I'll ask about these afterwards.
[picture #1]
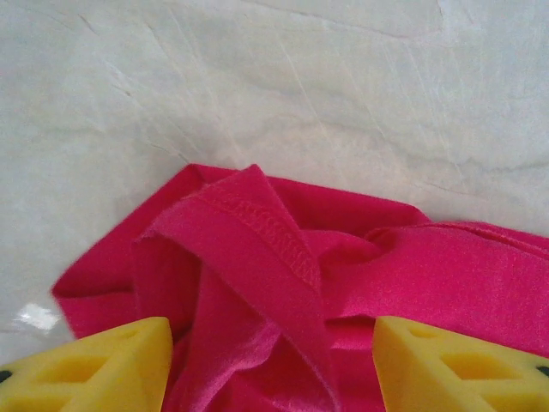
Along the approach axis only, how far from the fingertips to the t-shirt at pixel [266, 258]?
1.4 centimeters.
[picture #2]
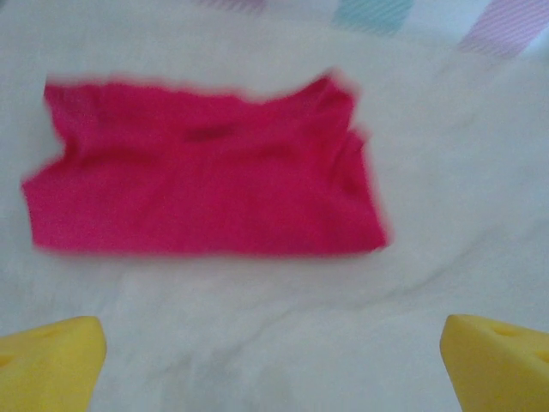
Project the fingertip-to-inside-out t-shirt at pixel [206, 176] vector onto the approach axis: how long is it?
17.3 centimeters.
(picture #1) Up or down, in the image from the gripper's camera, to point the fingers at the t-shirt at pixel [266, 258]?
Up.
